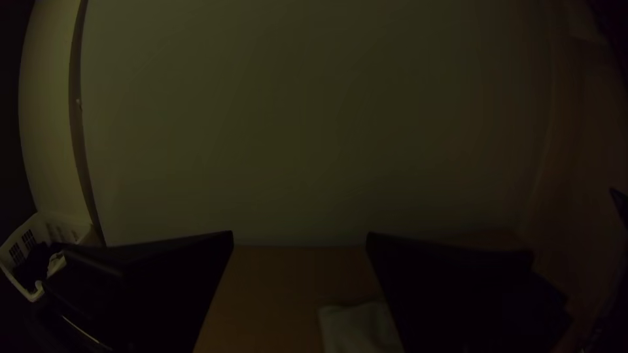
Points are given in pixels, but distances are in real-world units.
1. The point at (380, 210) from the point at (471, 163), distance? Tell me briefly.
Around 0.364 meters.
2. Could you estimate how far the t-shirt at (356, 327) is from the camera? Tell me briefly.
It's roughly 0.353 meters from the lens.
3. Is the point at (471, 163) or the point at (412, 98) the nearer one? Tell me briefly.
The closer one is the point at (412, 98).
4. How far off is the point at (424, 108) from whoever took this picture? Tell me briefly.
That's 0.510 meters.
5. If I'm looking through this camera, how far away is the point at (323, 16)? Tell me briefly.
That's 0.420 meters.
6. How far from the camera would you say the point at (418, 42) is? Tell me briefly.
Its depth is about 0.446 meters.
